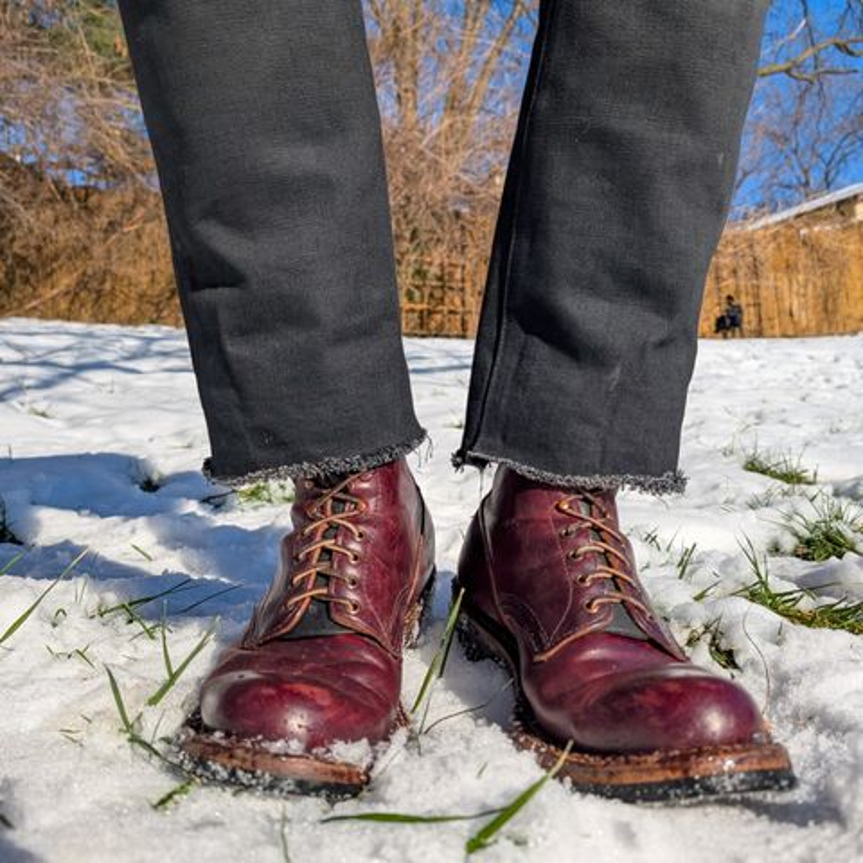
A straight line from the leather outsole seen at (x=639, y=766) to the wearer's right boot seen at (x=320, y=640) would be 16.5 cm long.
The estimated depth of the wearer's left boot seen at (x=599, y=655) from the camera is 61.5 cm.
Measured from the camera, the green grass blade seen at (x=409, y=817) is 53.4 cm away.
Checking the leather outsole seen at (x=639, y=766) against the raw hem cuff seen at (x=581, y=480), the one with less depth is the leather outsole.
